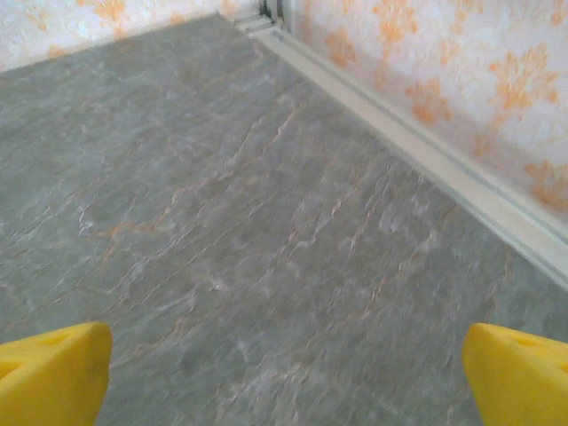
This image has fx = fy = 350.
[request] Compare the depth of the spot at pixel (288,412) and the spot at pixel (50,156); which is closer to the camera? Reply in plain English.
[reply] The spot at pixel (288,412).
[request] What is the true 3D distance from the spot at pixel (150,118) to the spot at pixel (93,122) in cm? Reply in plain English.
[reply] 4.9 cm
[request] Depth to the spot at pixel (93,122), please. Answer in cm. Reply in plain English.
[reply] Looks like 29.9 cm.
